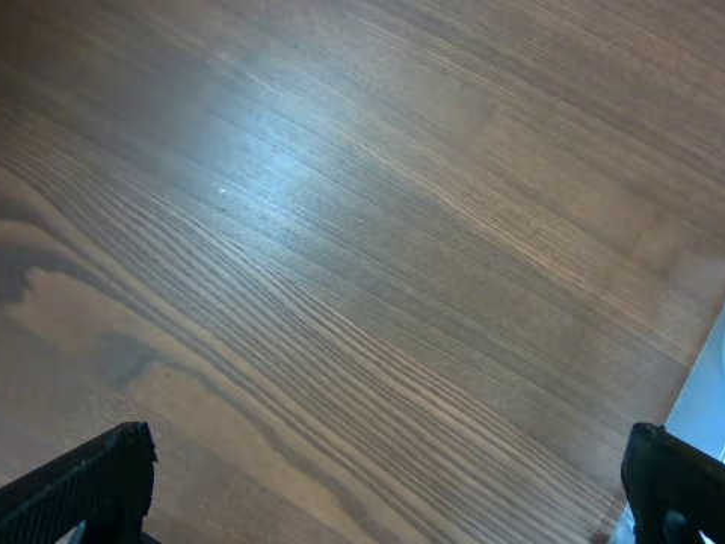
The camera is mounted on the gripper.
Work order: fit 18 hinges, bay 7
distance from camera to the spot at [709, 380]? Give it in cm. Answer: Close to 36.2 cm.
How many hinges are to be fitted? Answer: The work order calls for 18 hinges.
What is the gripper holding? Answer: Nothing, it's empty
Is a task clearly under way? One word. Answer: No
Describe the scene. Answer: A brown wood-grain surface fills most of the view, with a soft bluish-white glare toward the upper left. Two black gripper fingers show at the bottom corners, open with nothing between them. A pale bluish object is partly visible at the right edge.
